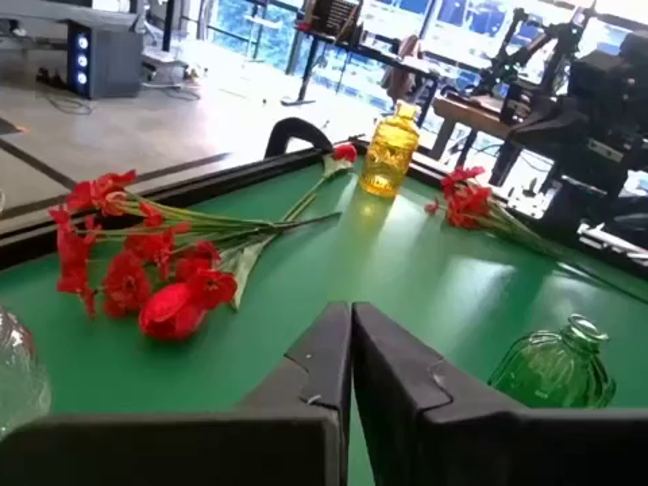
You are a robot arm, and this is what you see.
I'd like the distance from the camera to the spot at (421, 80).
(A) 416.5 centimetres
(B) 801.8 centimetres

A

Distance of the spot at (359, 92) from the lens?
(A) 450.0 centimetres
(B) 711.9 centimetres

A

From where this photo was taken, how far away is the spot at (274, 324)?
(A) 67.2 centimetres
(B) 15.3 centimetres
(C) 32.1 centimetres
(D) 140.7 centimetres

C

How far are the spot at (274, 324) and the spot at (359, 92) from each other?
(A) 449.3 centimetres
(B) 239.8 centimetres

A

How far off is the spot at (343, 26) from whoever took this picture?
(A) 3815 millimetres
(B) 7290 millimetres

A

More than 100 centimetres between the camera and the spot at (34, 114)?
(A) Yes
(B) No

A

